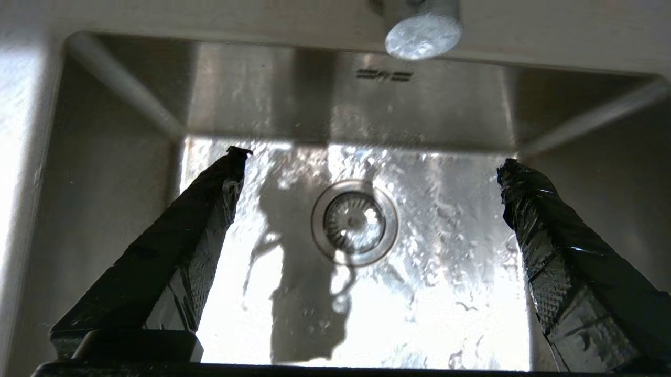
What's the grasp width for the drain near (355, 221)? 4.4 in
